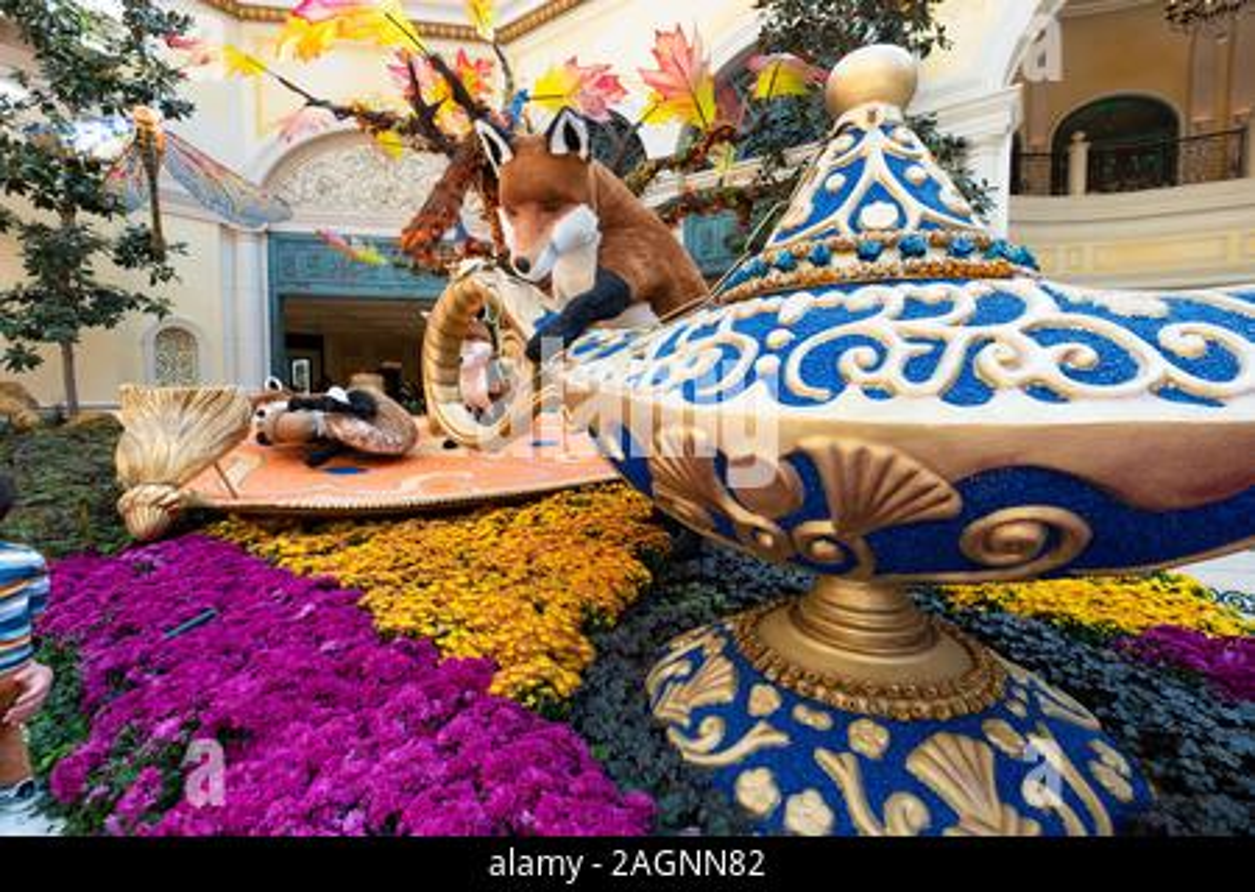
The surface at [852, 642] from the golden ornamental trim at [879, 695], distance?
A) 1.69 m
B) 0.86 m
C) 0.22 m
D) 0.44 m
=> C
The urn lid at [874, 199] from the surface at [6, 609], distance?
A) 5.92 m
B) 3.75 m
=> B
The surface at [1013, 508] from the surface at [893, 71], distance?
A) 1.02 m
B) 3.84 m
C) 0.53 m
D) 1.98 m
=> D
